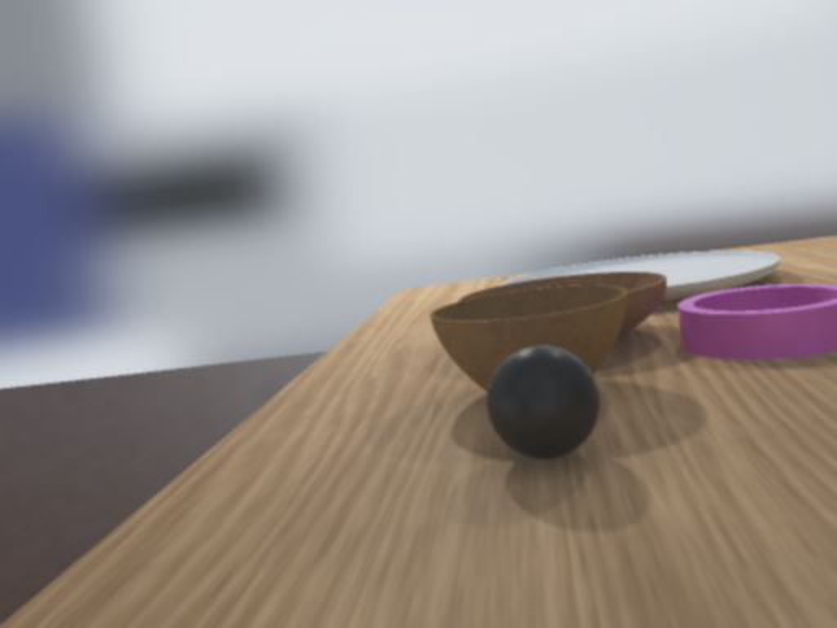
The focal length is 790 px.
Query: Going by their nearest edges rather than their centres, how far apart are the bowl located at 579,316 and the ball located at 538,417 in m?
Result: 0.035
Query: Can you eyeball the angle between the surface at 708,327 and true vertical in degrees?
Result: 0
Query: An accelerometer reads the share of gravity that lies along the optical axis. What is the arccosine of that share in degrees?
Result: 82
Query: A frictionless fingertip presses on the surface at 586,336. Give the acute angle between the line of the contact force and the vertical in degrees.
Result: 68
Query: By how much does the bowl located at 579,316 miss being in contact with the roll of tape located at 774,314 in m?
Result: 0.051
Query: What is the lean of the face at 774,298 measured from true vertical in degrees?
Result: 0
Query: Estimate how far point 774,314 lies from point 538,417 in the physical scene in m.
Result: 0.183
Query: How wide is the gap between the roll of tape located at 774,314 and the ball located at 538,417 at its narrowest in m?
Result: 0.138
